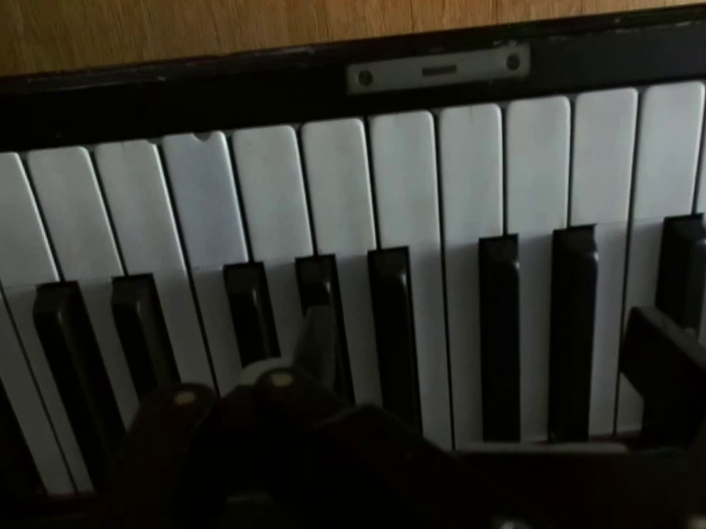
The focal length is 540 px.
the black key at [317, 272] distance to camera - 20 cm.
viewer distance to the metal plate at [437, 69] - 20 cm.
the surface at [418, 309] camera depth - 21 cm.
